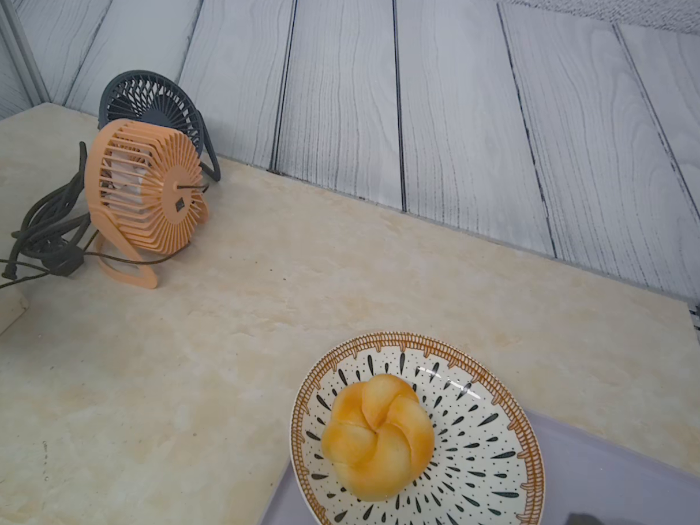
From the camera's viewpoint, is pixel x=697, y=73 closer in than pixel x=654, y=477? Return a boolean.
=> False
Of pixel x=56, y=233 and pixel x=67, y=62, which is a longer way from the camera?
=> Pixel x=67, y=62
Given 8 inches, is pixel x=431, y=487 nearer the camera than that? Return a boolean.
=> False
